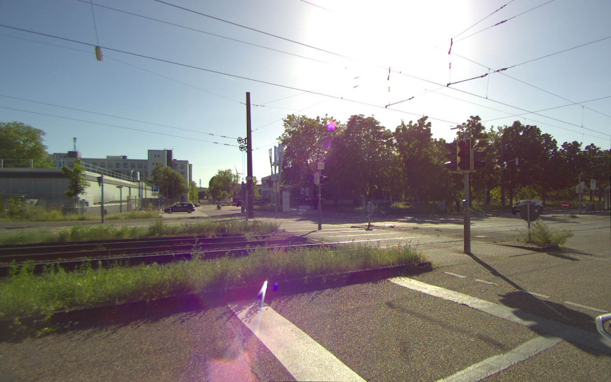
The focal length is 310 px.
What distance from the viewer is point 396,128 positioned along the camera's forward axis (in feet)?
132

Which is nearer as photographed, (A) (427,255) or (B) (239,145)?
(A) (427,255)

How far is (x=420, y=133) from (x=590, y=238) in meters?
28.4

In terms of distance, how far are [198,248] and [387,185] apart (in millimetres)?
33932

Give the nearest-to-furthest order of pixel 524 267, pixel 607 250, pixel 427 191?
pixel 524 267
pixel 607 250
pixel 427 191

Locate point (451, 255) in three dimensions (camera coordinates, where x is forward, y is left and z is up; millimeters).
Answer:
(8149, -3730, -1544)

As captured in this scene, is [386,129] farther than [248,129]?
Yes

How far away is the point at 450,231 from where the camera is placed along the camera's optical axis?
45.5 feet

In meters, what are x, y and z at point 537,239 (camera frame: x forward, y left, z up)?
(10.48, -7.68, -1.48)

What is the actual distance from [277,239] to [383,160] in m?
32.2

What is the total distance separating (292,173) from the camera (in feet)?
184

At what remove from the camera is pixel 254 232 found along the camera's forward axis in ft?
40.7

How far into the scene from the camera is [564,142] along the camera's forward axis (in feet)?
218

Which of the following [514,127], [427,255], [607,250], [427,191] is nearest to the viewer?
[427,255]

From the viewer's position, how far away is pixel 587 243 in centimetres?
1074

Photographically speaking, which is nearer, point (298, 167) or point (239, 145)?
point (239, 145)

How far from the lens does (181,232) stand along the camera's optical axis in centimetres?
1164

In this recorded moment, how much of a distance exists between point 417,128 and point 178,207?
34541 millimetres

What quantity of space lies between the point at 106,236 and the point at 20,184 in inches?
1461

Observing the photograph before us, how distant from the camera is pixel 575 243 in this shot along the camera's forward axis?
10744mm

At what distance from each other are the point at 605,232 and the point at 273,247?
50.8 feet

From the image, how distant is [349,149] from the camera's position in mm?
39796

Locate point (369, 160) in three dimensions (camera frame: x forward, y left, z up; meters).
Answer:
(39.48, -7.77, 3.98)
